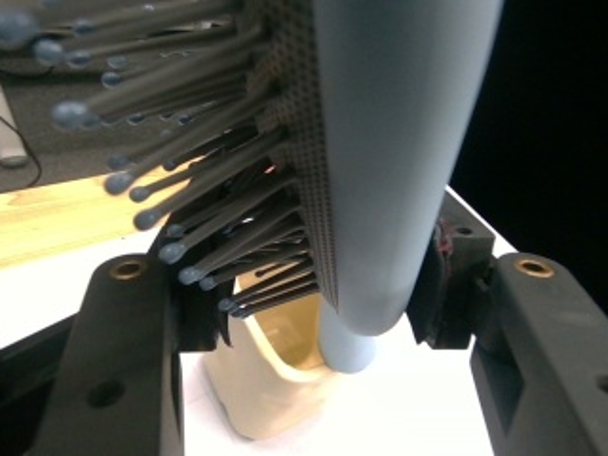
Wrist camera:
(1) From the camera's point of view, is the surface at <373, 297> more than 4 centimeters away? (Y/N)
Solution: Y
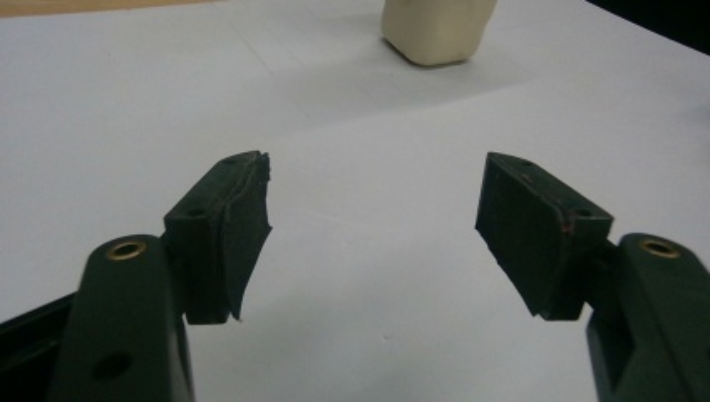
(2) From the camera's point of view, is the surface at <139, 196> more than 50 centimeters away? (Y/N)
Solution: N
